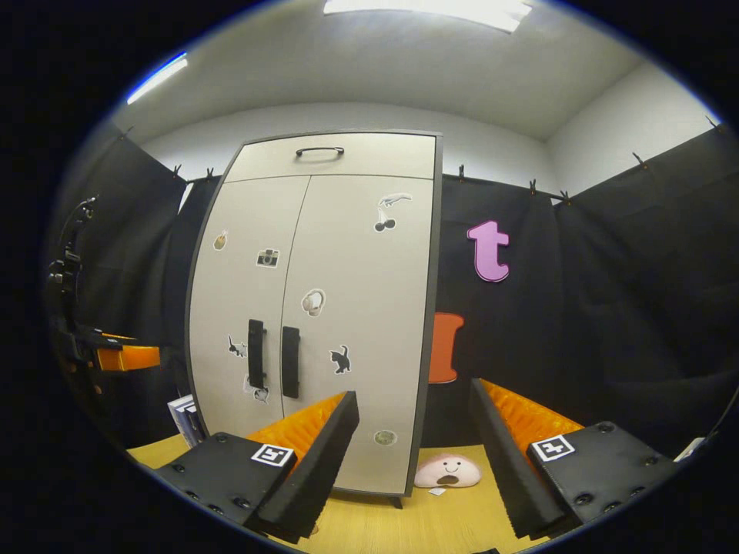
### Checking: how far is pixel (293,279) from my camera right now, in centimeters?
48.4 cm or so.

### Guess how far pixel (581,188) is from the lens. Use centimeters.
Looks like 128.4 cm.

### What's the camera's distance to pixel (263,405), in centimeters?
The camera is 44.7 cm from pixel (263,405).

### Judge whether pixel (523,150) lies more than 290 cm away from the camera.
No.

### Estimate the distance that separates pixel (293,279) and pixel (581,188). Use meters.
About 2.151 m.

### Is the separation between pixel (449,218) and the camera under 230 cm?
Yes.

